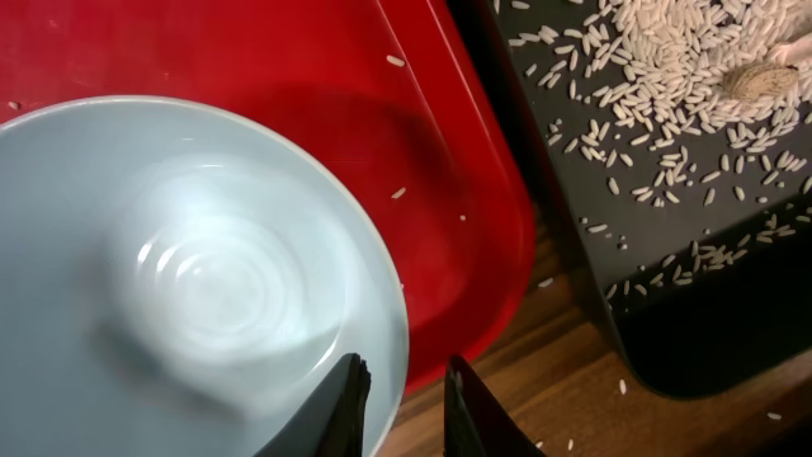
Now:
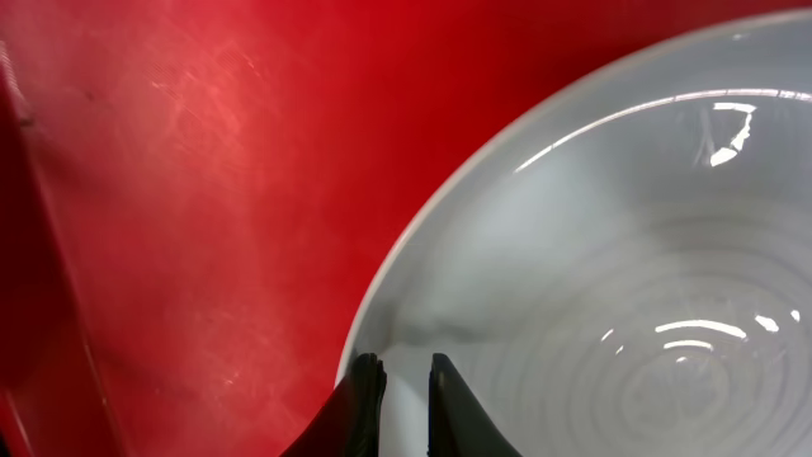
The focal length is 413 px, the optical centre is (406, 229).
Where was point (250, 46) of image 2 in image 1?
out of view
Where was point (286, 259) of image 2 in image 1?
out of view
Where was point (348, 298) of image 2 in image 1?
out of view
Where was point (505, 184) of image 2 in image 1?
out of view
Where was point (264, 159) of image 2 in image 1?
out of view
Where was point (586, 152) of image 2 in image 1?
out of view
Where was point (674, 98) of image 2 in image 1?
out of view
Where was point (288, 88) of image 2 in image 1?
out of view
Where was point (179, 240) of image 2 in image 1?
out of view
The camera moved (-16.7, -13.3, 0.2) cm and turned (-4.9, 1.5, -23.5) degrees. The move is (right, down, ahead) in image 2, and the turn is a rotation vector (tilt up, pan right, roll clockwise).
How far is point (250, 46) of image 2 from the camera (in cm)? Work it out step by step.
Same point in image 1: out of view, so can't triangulate
Depth: about 9.1 cm
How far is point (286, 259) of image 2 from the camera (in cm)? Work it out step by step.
Same point in image 1: out of view, so can't triangulate
Depth: about 10.5 cm
